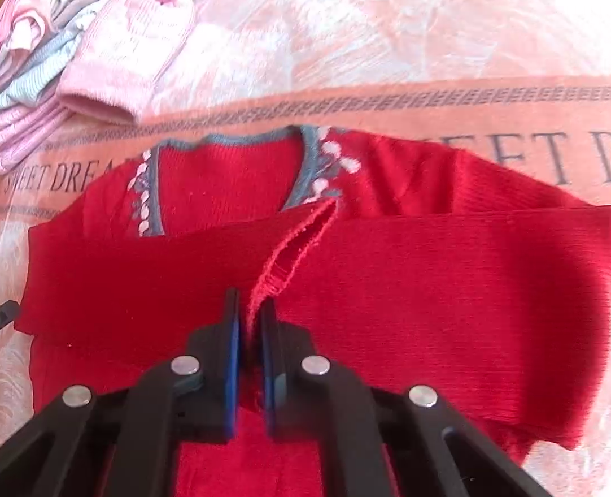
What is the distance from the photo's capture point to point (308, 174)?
23.8 cm

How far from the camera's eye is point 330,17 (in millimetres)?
288

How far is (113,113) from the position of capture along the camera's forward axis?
1.102 feet

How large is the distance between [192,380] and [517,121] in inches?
9.85

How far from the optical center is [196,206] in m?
0.264

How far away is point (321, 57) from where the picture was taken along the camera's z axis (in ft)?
0.901

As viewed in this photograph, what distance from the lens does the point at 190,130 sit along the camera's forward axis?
30.1 cm

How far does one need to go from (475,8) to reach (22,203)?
632 millimetres

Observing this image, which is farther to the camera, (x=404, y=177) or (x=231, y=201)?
(x=231, y=201)

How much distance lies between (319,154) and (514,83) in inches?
6.57

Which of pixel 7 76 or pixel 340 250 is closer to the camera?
pixel 340 250

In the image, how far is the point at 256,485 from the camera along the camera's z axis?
0.186m

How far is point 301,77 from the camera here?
0.275 m

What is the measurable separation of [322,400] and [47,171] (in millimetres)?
509

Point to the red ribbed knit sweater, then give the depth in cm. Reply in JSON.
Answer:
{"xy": [417, 285], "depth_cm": 18.9}

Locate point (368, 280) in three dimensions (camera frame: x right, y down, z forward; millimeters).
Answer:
(37, 19, 200)

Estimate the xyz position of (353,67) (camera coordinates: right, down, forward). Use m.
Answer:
(0.045, -0.150, 0.262)

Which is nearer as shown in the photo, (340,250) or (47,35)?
(340,250)
